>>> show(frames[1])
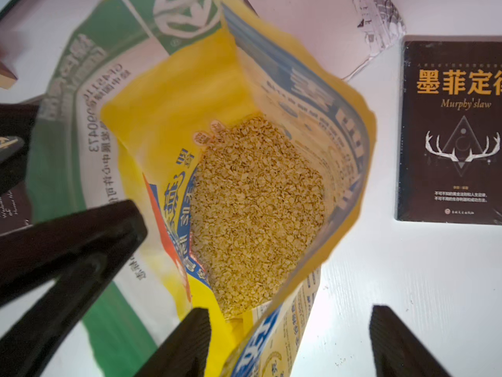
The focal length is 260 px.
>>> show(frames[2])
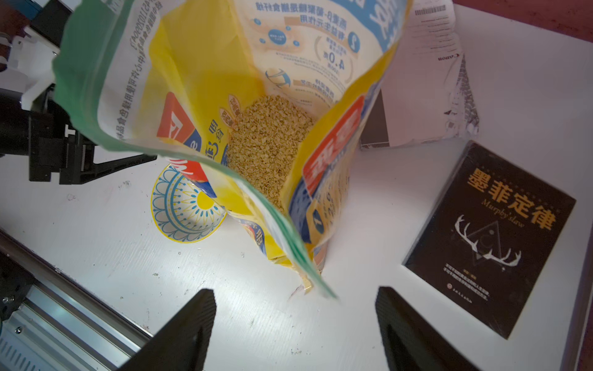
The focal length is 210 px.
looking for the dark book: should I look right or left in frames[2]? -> right
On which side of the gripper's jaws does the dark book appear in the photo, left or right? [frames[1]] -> right
